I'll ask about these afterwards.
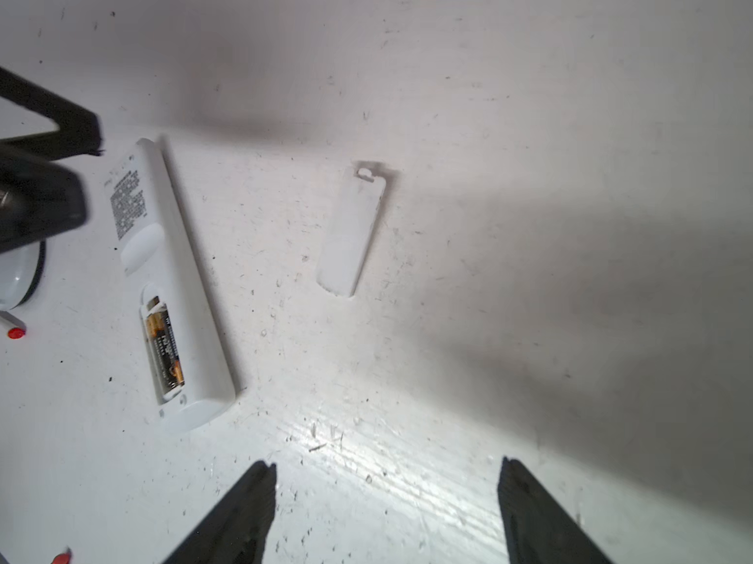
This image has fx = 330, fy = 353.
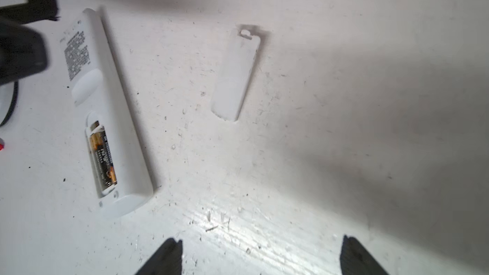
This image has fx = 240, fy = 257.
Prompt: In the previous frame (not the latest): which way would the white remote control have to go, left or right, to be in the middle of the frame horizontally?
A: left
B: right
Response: B

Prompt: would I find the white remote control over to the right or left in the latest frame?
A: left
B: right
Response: A

